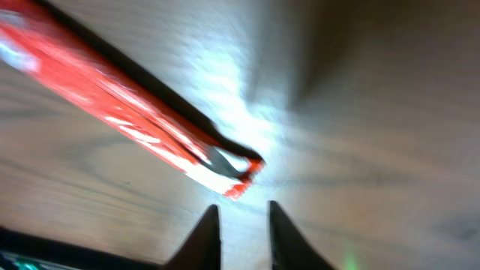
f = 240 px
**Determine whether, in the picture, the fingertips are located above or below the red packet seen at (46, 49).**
The fingertips appear below the red packet seen at (46, 49) in the picture.

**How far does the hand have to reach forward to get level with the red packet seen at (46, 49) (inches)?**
Around 1.2 in forward.

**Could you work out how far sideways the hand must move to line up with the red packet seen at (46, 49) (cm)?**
About 7.8 cm left, I think.

